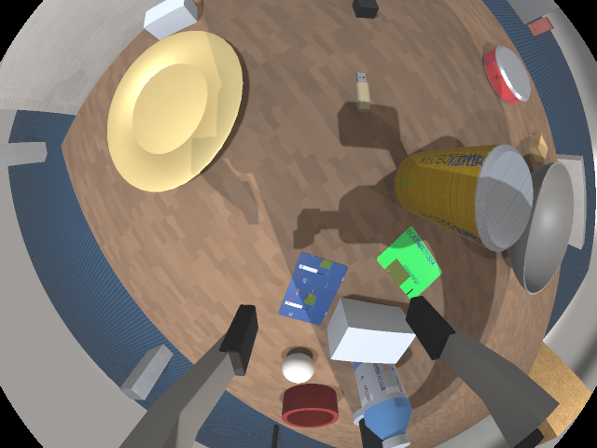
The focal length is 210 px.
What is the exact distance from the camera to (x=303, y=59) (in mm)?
169

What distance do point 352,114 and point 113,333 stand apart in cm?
281.3

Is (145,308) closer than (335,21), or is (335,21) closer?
(335,21)

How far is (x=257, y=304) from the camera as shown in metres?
0.235

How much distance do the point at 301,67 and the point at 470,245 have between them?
0.956ft

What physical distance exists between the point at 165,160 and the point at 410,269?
0.989ft

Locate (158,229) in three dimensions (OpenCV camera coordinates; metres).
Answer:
(-0.170, 0.006, 0.216)

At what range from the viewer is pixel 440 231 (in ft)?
0.680

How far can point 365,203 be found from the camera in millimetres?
203

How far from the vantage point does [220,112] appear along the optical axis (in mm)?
174

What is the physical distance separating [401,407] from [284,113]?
1.107 ft

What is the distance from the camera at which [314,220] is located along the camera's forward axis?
0.685ft

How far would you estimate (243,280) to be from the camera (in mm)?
227

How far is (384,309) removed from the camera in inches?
8.72

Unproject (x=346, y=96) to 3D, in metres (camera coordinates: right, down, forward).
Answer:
(0.047, -0.125, 0.178)

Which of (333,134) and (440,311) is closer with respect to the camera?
(333,134)
